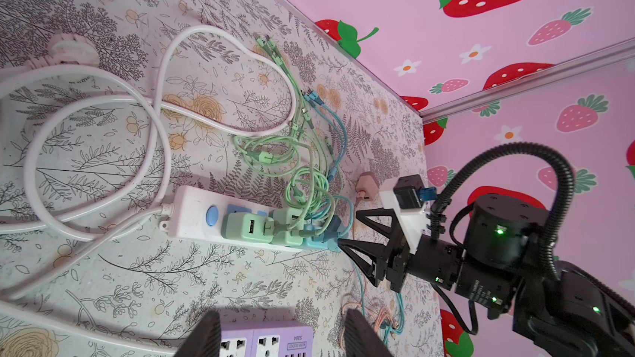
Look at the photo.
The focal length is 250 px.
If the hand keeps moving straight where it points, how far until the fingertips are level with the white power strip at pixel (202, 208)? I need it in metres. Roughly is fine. Approximately 0.16 metres
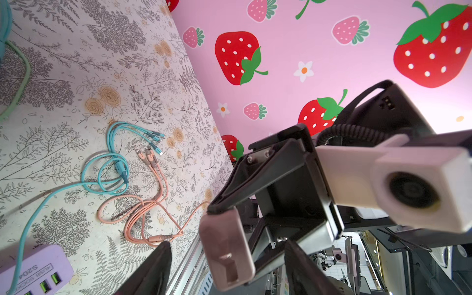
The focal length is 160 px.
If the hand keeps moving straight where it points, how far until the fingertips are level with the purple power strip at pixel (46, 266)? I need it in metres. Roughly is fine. Approximately 0.05 metres
